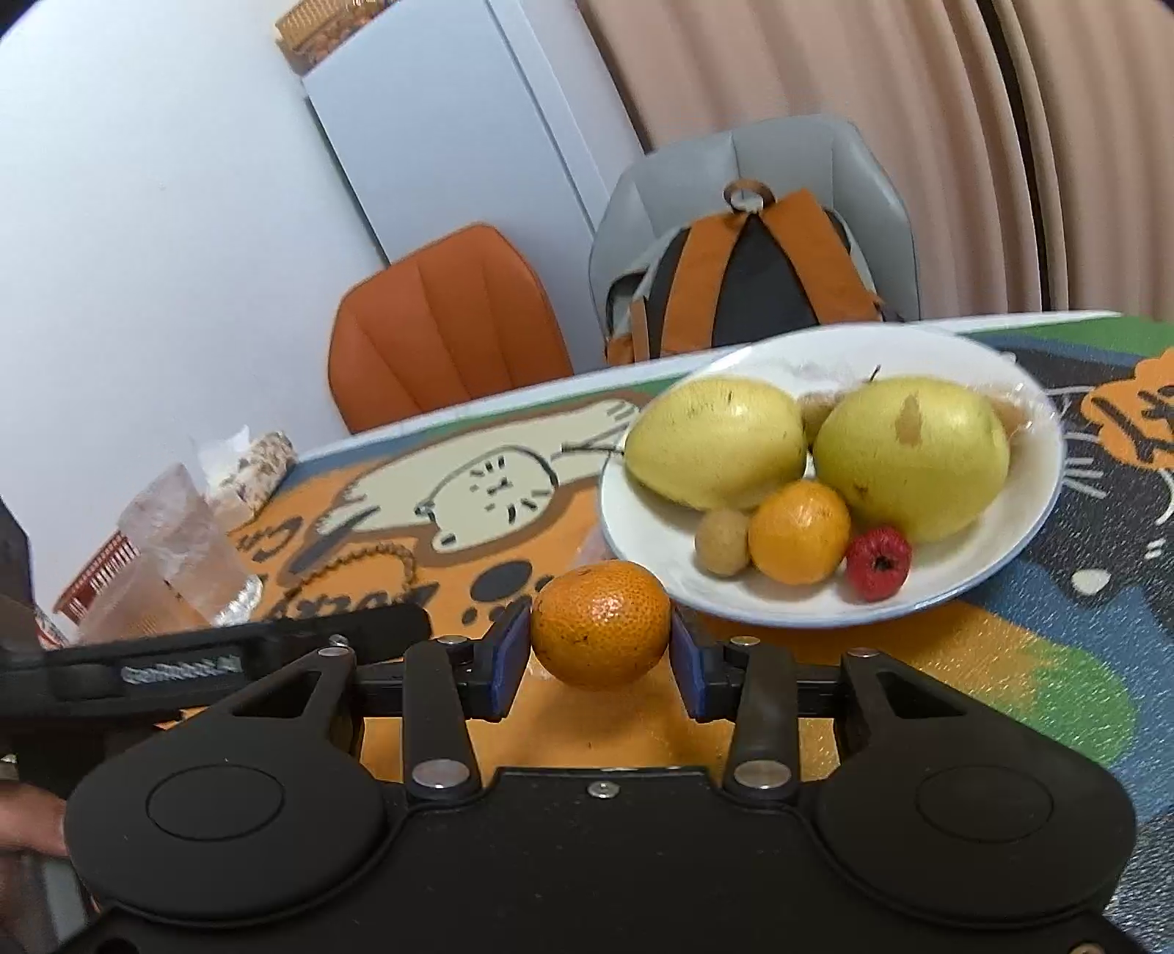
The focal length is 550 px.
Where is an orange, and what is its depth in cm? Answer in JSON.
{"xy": [601, 617], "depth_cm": 12.6}
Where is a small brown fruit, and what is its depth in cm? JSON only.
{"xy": [719, 541], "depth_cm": 20.8}
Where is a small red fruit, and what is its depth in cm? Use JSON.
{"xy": [878, 555], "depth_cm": 16.9}
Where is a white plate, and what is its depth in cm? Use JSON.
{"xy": [650, 531], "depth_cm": 23.0}
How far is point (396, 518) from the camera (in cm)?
39.4
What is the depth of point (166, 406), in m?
0.671
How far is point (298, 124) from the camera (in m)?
0.885
